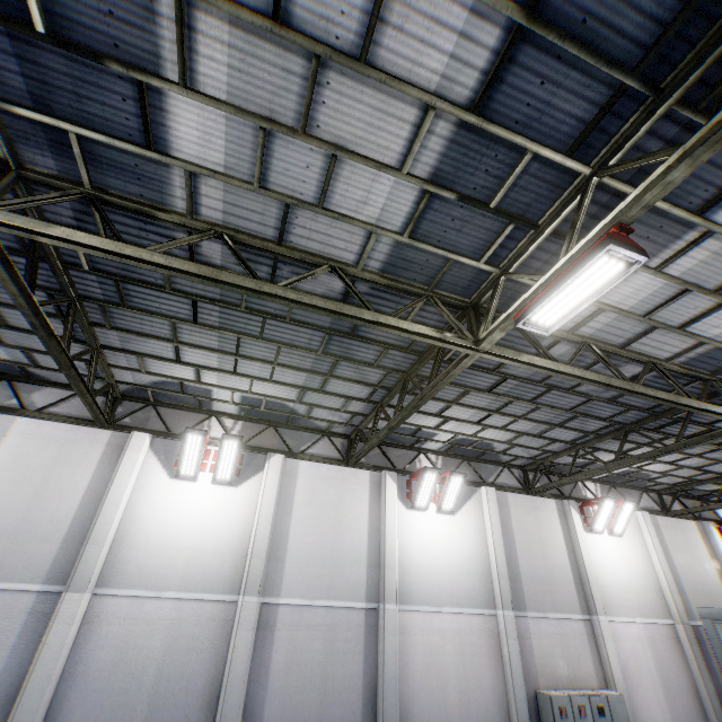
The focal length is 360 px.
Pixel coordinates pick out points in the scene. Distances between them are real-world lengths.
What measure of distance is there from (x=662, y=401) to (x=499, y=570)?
7.89 metres

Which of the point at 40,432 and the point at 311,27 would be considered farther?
the point at 40,432

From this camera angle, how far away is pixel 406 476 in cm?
1305

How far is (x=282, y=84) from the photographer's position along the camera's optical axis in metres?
4.23

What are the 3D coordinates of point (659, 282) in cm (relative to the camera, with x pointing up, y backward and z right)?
(140, -647, 535)

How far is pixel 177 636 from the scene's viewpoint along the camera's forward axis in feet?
29.0

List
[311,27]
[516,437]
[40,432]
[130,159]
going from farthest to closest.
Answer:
[516,437]
[40,432]
[130,159]
[311,27]

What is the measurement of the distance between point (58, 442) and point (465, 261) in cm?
1163

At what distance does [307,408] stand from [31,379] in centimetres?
810

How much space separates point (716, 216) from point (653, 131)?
6.58 feet

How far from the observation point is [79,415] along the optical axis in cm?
1060

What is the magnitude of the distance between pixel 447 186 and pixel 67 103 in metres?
5.01

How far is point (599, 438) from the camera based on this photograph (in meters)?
12.1

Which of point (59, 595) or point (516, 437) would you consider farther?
point (516, 437)

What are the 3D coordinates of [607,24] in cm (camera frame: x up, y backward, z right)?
(343, -367, 251)

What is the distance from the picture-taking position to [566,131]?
451 centimetres

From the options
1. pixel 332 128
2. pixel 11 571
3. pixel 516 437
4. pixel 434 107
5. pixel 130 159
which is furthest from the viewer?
pixel 516 437

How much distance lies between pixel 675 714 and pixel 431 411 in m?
13.0

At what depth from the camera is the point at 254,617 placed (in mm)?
9344

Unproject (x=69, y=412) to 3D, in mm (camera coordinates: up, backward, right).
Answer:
(-1502, -10562, -8533)

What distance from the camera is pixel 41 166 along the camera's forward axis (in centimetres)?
521

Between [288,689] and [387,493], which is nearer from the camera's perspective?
[288,689]

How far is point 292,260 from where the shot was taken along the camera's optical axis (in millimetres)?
6219
